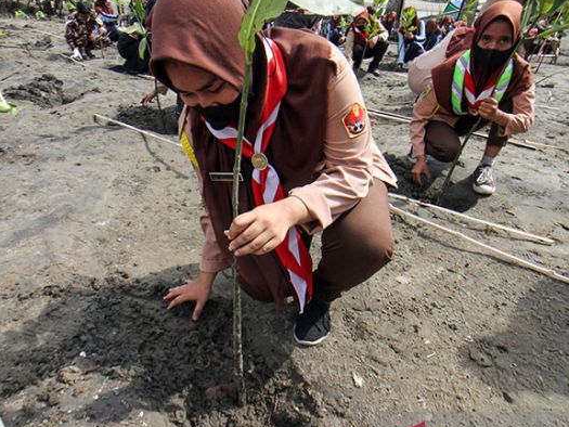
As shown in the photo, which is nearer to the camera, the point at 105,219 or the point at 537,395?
the point at 537,395

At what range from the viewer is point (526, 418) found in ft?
4.38

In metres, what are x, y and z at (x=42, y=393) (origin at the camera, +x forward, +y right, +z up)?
(1.21, -0.80, -0.60)

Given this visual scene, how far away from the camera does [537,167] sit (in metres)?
3.29

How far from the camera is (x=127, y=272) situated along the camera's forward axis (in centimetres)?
180

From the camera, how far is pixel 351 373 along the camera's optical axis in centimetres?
143

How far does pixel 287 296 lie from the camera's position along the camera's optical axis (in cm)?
161

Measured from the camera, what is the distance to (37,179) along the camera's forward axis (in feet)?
8.33

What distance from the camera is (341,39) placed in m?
9.06

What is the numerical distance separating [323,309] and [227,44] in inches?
41.5

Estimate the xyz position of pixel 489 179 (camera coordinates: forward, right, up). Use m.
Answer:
(2.84, 1.43, 0.24)

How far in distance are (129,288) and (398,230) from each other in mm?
1549

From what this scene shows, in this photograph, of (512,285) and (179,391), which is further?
(512,285)

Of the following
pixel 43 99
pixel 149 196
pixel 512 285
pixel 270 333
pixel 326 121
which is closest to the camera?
pixel 326 121

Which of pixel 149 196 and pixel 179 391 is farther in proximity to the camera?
pixel 149 196

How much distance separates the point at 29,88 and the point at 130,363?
14.5 feet

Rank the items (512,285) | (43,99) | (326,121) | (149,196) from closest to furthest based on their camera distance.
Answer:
1. (326,121)
2. (512,285)
3. (149,196)
4. (43,99)

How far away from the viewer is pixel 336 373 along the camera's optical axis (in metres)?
1.42

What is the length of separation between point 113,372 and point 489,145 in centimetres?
278

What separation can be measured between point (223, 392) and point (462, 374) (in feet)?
2.89

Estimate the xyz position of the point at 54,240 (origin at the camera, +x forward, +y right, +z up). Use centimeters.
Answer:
(193, -121, -14)

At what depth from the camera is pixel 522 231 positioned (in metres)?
2.47

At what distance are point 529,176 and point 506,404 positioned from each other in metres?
2.26
